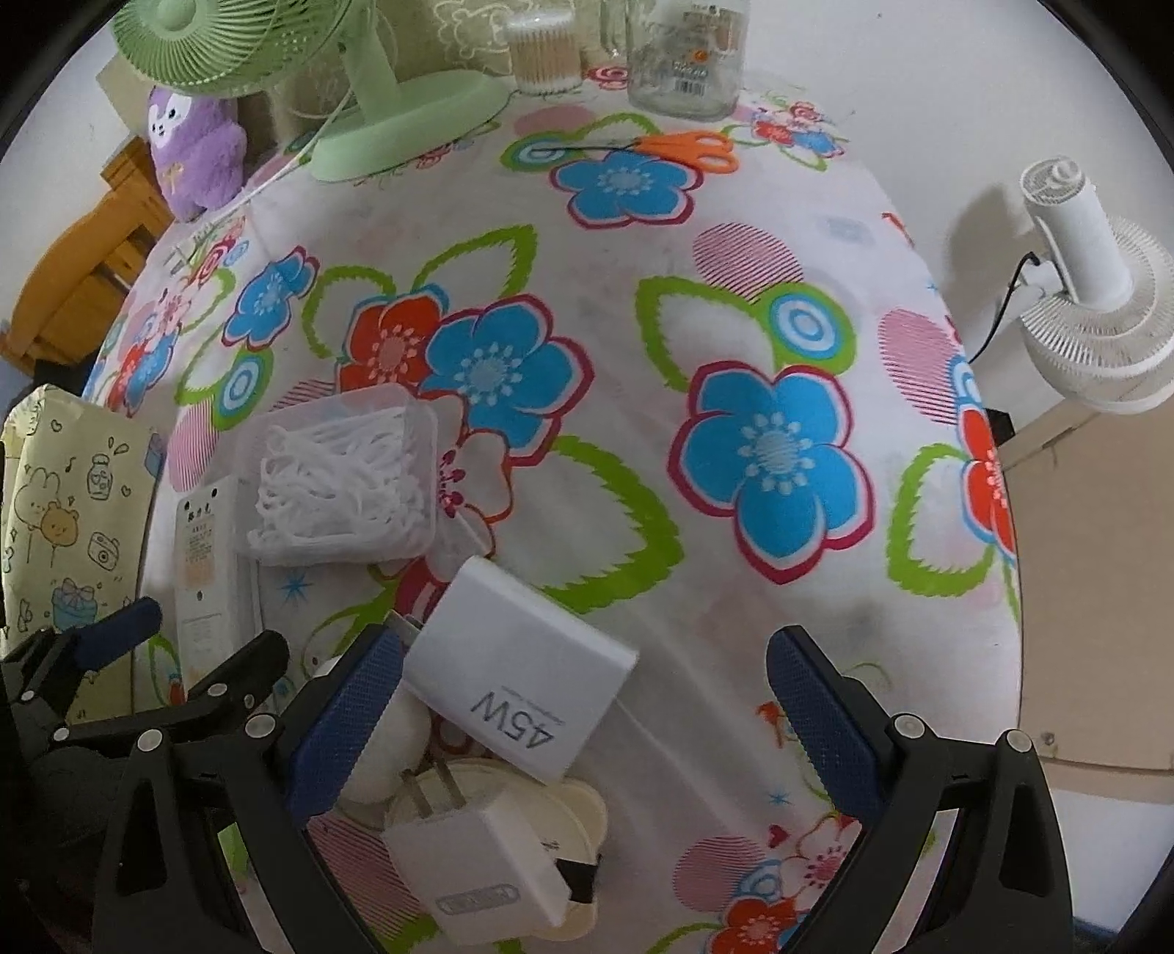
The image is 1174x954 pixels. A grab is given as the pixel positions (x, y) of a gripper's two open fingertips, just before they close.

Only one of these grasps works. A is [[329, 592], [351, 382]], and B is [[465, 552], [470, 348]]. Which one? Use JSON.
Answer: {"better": "A", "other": "slips"}

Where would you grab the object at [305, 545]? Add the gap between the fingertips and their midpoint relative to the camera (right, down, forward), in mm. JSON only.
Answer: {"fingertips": [[338, 592], [355, 381]], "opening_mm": 90, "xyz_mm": [-94, -10, 160]}

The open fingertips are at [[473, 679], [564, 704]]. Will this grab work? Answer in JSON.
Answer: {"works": false, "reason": "too_narrow"}

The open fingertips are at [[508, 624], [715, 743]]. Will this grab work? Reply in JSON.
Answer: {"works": false, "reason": "finger_hits_object"}

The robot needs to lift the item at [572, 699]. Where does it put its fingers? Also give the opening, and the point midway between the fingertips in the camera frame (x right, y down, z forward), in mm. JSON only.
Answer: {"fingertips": [[426, 601], [630, 731]], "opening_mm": 79, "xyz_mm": [-19, 52, 134]}

